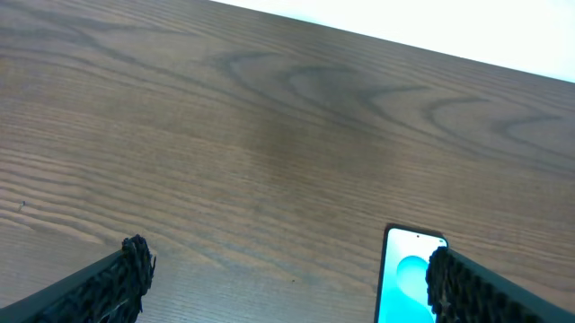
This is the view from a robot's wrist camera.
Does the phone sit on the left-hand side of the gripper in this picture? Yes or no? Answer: No.
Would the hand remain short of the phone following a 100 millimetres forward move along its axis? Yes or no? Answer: Yes.
